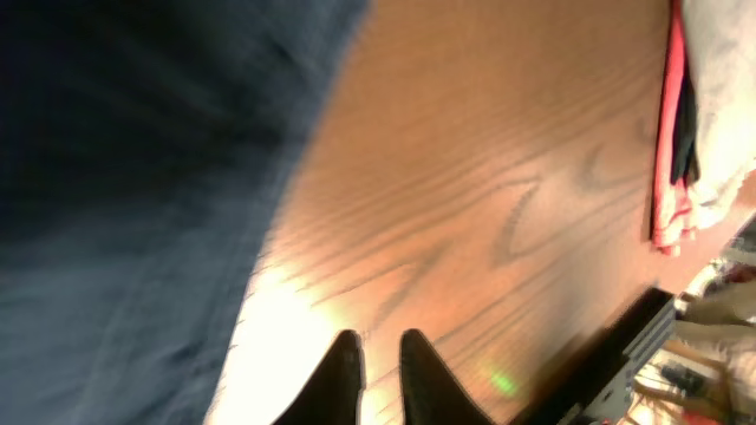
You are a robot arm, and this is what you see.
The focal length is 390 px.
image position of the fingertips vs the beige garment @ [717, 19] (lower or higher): Lower
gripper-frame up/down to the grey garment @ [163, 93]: 52mm up
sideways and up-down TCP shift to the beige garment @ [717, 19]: 247mm right, 77mm up
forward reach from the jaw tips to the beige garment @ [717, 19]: 243mm
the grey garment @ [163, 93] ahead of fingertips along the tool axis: 63mm
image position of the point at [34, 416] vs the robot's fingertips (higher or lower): Lower
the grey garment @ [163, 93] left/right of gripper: Left
